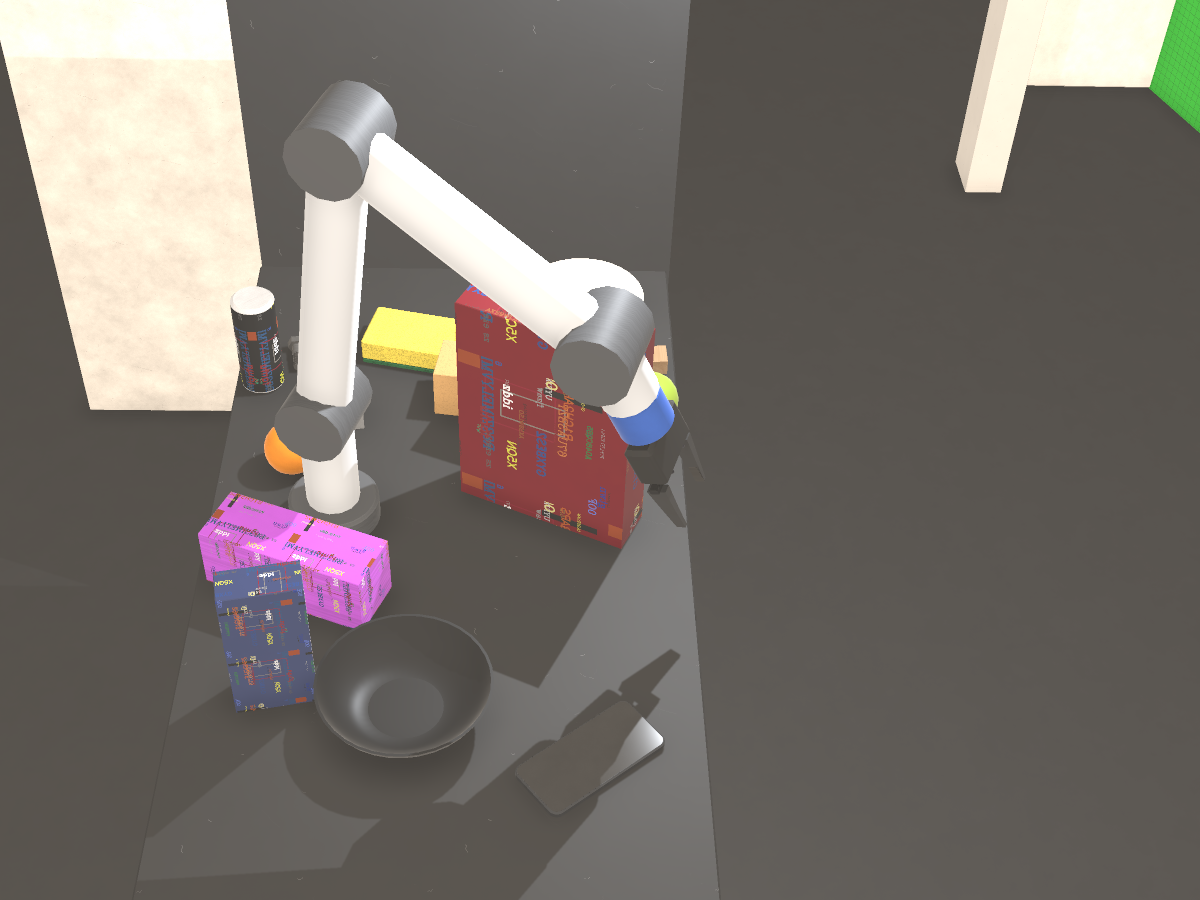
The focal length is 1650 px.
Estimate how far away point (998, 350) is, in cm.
359.8
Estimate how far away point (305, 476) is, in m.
1.847
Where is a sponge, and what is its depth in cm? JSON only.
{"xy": [406, 339], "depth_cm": 209.1}
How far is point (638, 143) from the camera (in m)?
2.198
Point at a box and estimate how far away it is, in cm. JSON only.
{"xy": [265, 635], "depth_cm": 163.2}
